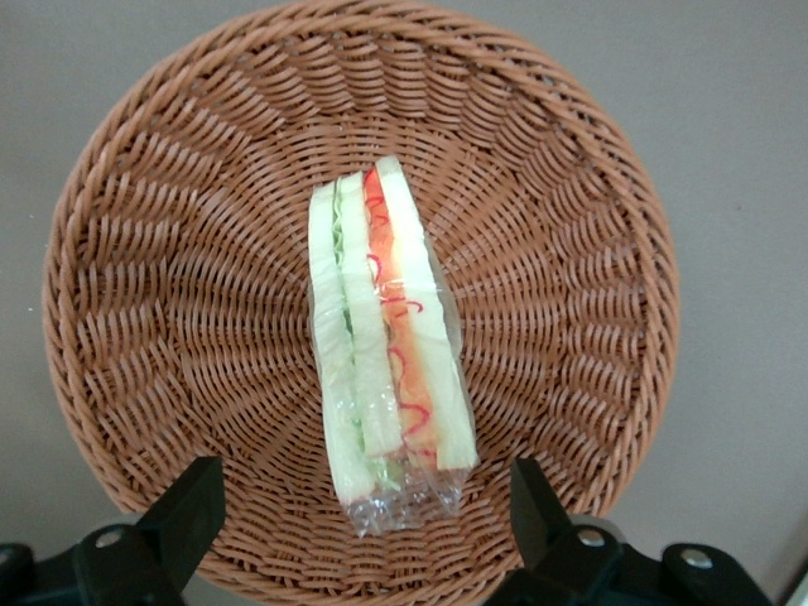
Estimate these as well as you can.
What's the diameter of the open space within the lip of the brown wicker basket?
Approx. 27.0 cm

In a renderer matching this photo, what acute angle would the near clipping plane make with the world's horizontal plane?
Approx. 8°

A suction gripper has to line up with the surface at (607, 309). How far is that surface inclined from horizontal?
Approx. 62°

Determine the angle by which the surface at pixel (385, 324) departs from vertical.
Approx. 47°

